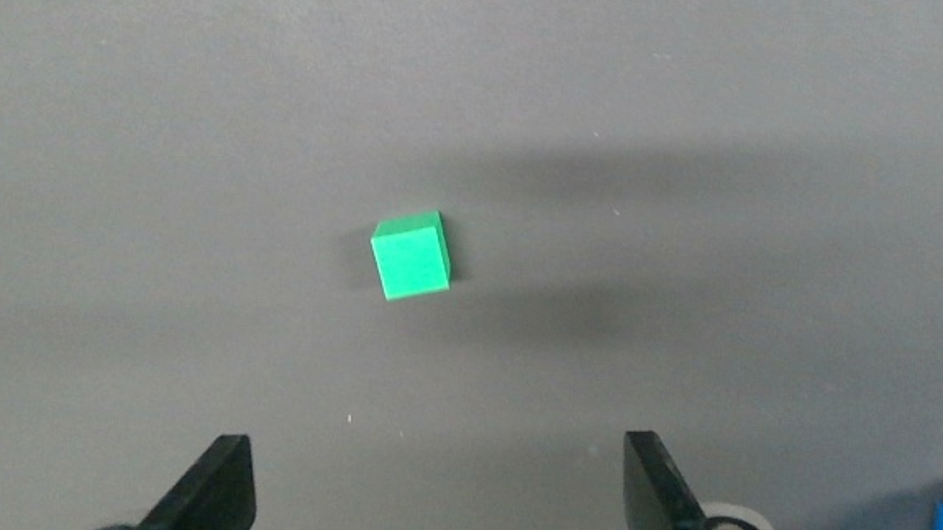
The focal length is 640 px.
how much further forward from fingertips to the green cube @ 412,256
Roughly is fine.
Roughly 18 centimeters
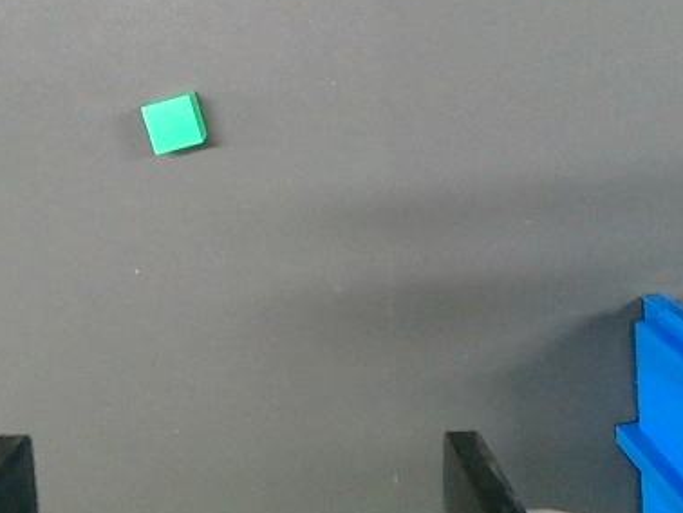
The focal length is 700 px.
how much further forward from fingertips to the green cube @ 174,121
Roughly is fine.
Roughly 34 centimeters
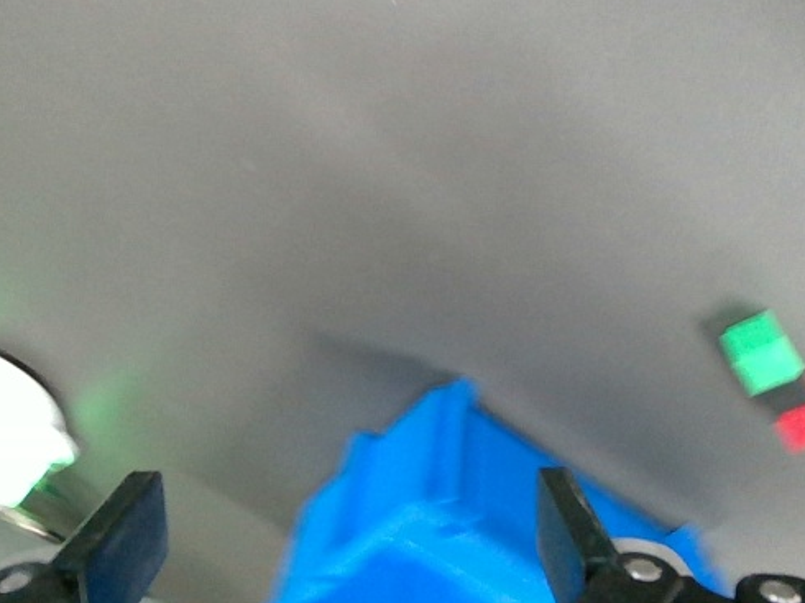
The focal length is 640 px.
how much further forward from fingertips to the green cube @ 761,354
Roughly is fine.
Roughly 29 centimeters
